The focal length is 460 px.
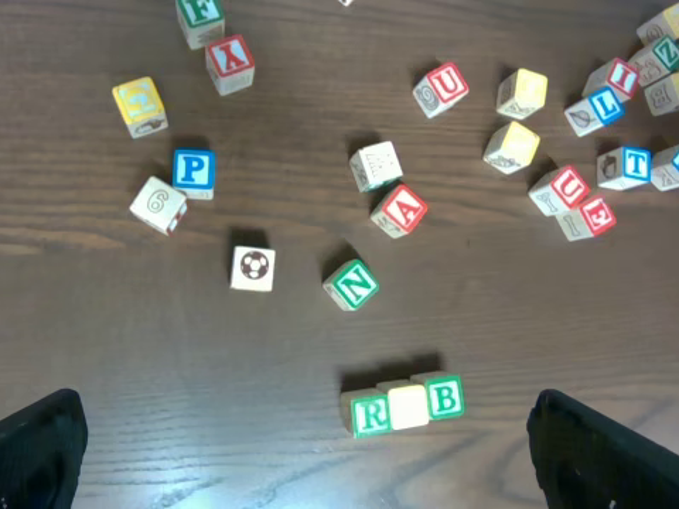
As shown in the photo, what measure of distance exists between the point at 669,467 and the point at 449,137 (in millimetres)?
388

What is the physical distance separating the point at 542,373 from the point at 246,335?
264 millimetres

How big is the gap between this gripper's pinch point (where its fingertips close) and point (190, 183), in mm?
271

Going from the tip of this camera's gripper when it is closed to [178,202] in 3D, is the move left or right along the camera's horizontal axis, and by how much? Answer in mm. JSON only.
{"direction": "left", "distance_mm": 108}

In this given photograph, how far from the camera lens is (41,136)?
335 millimetres

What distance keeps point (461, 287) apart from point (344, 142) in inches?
6.42

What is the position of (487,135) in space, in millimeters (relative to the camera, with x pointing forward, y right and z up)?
(438, 136, 111)

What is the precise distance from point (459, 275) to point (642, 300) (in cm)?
19.3

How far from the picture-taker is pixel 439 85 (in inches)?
15.61

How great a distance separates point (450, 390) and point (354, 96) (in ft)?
0.85

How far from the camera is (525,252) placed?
43.2cm

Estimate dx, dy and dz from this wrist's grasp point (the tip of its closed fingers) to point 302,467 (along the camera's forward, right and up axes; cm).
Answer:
(26.2, -2.1, -13.2)

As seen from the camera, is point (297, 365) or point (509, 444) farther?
point (509, 444)

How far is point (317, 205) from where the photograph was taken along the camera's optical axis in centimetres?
38.6

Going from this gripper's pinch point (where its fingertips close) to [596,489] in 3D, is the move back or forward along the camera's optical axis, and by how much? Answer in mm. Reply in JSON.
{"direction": "back", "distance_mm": 20}

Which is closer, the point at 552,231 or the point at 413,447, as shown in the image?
the point at 413,447

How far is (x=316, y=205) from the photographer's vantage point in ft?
1.27

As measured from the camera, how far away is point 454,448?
1.283 ft

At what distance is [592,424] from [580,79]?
0.49 meters

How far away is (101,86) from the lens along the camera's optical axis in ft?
1.15

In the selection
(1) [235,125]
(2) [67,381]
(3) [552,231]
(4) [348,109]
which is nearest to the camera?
(2) [67,381]

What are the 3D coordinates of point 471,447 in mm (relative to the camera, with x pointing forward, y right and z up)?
(395, 111, -163)

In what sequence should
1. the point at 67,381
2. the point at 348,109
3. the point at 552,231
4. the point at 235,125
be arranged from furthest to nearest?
1. the point at 552,231
2. the point at 348,109
3. the point at 235,125
4. the point at 67,381

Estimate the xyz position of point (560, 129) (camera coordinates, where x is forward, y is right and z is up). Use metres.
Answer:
(0.460, 0.213, 0.121)

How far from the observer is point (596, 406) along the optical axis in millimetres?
432

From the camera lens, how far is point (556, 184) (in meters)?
0.41

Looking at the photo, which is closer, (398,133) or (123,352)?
(123,352)
